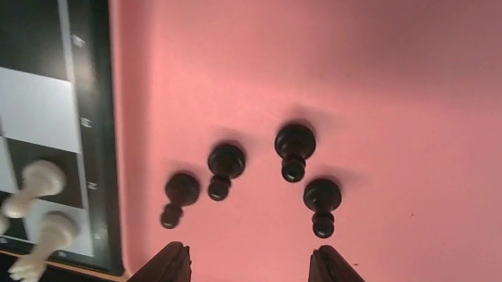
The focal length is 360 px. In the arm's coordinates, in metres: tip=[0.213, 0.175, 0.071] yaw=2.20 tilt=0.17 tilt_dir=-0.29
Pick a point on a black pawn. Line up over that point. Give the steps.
Black pawn: pixel (321, 197)
Where the gripper would land: (272, 151)
Offset right in the picture ≈ 0.019 m
Offset up in the picture ≈ -0.019 m
Picture right, in the arm's axes = (cos(yaw), sin(yaw)) = (cos(2.20), sin(2.20)) = (-0.589, 0.808)
Picture up, in the arm's axes = (-sin(yaw), cos(yaw)) = (-0.808, -0.589)
Move = offset right * picture right + offset up * picture up = 0.019 * (-0.589, 0.808) + (-0.019) * (-0.808, -0.589) = (0.004, 0.027) m
Goal = tip + move = (0.213, 0.175) + (0.004, 0.027) = (0.217, 0.202) m
Length of the move = sqrt(0.004^2 + 0.027^2) = 0.027 m
Lined up to begin with (within 0.02 m)? 0.027 >= 0.02, so no
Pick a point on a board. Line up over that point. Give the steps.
Board: pixel (32, 96)
Where the gripper would land: (272, 151)
Offset right in the picture ≈ -0.089 m
Offset up in the picture ≈ 0.023 m
Picture right, in the arm's axes = (cos(yaw), sin(yaw)) = (cos(2.20), sin(2.20)) = (-0.589, 0.808)
Picture up, in the arm's axes = (-sin(yaw), cos(yaw)) = (-0.808, -0.589)
Move = offset right * picture right + offset up * picture up = -0.089 * (-0.589, 0.808) + 0.023 * (-0.808, -0.589) = (0.034, -0.085) m
Goal = tip + move = (0.213, 0.175) + (0.034, -0.085) = (0.247, 0.090) m
Length of the move = sqrt(0.034^2 + (-0.085)^2) = 0.092 m
Lined up to begin with (within 0.02 m)? 0.092 >= 0.02, so no
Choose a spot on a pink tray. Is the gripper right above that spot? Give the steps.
Pink tray: pixel (390, 30)
Where the gripper would land: (272, 151)
Offset right in the picture ≈ 0.036 m
Offset up in the picture ≈ 0.047 m
Picture right, in the arm's axes = (cos(yaw), sin(yaw)) = (cos(2.20), sin(2.20)) = (-0.589, 0.808)
Picture up, in the arm's axes = (-sin(yaw), cos(yaw)) = (-0.808, -0.589)
Move = offset right * picture right + offset up * picture up = 0.036 * (-0.589, 0.808) + 0.047 * (-0.808, -0.589) = (-0.059, 0.001) m
Goal = tip + move = (0.213, 0.175) + (-0.059, 0.001) = (0.154, 0.176) m
Length of the move = sqrt((-0.059)^2 + 0.001^2) = 0.059 m
Lined up (within 0.02 m)? 0.059 >= 0.02, so no
